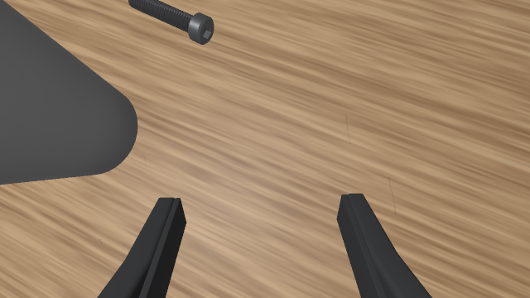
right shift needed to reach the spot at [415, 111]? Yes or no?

yes

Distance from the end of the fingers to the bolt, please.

15.0 centimetres

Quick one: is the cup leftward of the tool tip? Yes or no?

yes

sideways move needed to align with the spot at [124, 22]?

left by 10.1 centimetres

